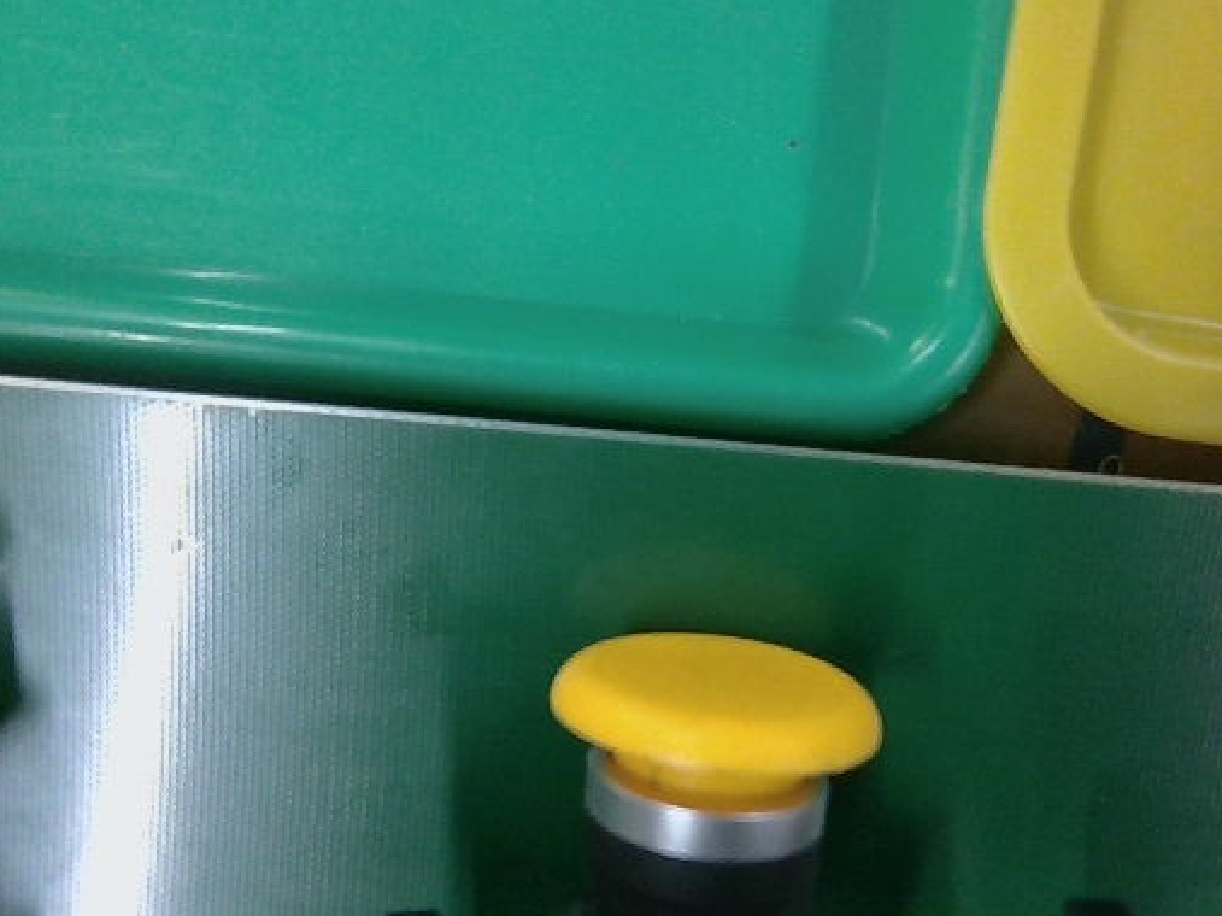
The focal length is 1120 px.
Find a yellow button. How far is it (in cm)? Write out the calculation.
Position in the image: (714, 721)
Edge pixels: (553, 707), (879, 736)
Size in pixels = sqrt((879 - 553)^2 + (736 - 707)^2) = 327 px
Actual size: about 3.9 cm
Distance from the camera = focal length * actual size / size in pixels = 1120 * 3.9 / 327 = 13.4 cm
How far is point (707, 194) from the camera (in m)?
0.214
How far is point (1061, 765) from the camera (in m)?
0.153
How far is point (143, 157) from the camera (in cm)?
21.1
